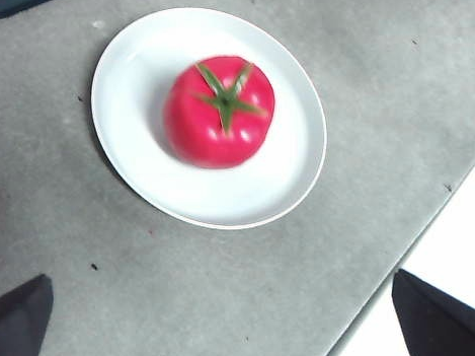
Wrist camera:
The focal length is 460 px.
Give me the width of the plate, please. Use a full sentence. The plate measures 0.190 meters across.
What's the depth to the plate? Use a full sentence. Looking through the camera, the plate is about 0.354 meters away.
